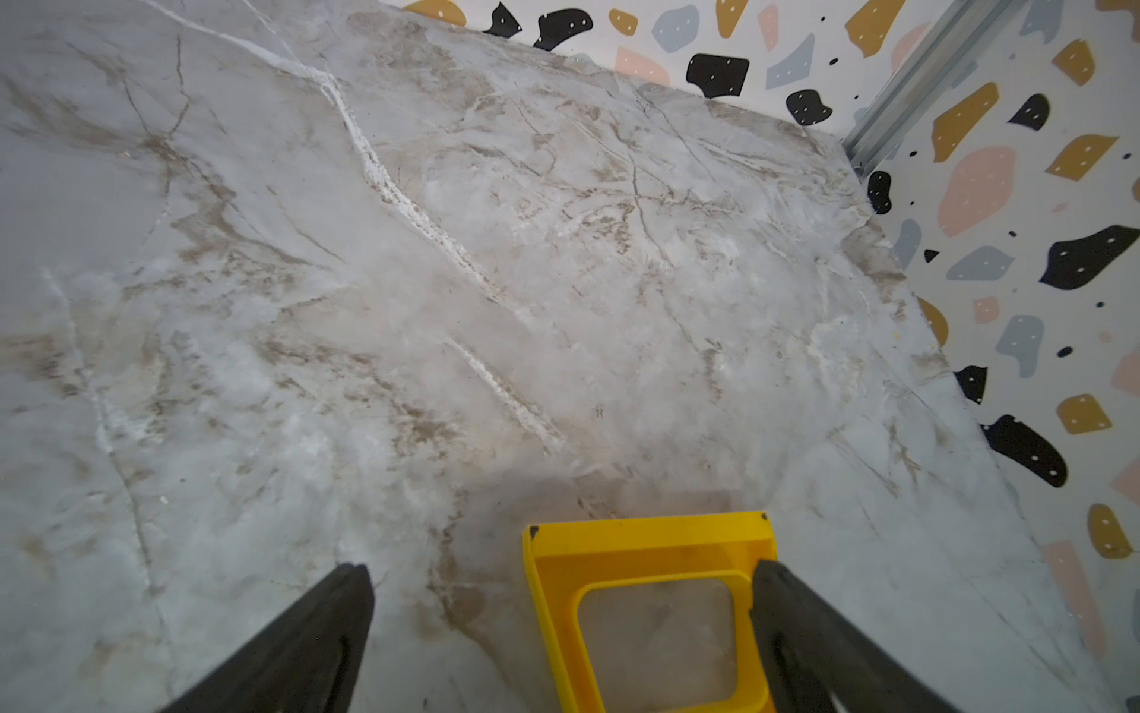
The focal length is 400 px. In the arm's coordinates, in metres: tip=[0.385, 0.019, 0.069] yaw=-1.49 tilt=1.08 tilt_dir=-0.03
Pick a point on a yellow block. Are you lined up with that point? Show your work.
Yellow block: pixel (579, 558)
Going straight down, the gripper lands at: (539, 598)
Gap right in the image ≈ 0.014 m
Gap up in the image ≈ 0.011 m
Image right, in the arm's axes = (cos(yaw), sin(yaw)) = (cos(-1.49), sin(-1.49)) = (0.081, -0.997)
Image up, in the arm's axes = (-sin(yaw), cos(yaw)) = (0.997, 0.081)
Move = gap right · image right + gap up · image up = 0.014 · (0.081, -0.997) + 0.011 · (0.997, 0.081) = (0.012, -0.013) m
Goal = tip + move = (0.385, 0.019) + (0.012, -0.013) = (0.397, 0.006) m
Distance to move = √(0.012² + (-0.013)²) = 0.018 m
Lined up (within 0.02 m)? 0.018 < 0.02, so yes
